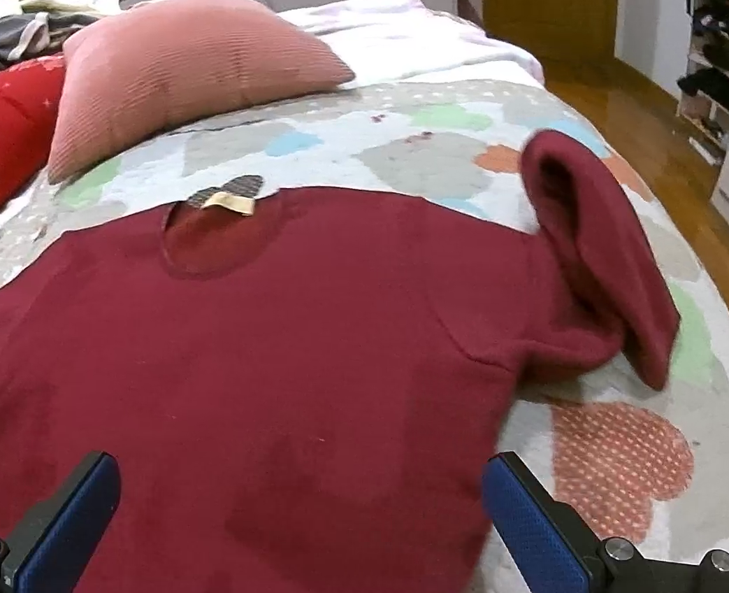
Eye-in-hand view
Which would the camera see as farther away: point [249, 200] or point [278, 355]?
Point [249, 200]
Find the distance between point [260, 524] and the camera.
About 15.1 centimeters
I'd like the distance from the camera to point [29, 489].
About 15.5 centimeters
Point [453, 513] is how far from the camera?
About 15.6 centimeters
